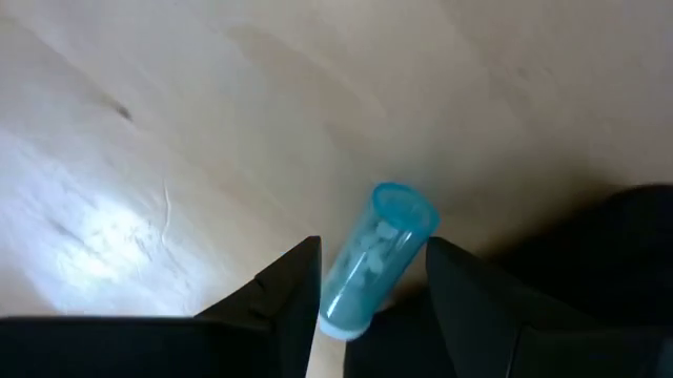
Lining my fingers up with the blue cylinder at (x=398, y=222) takes a sideways move of 7 mm to the right.
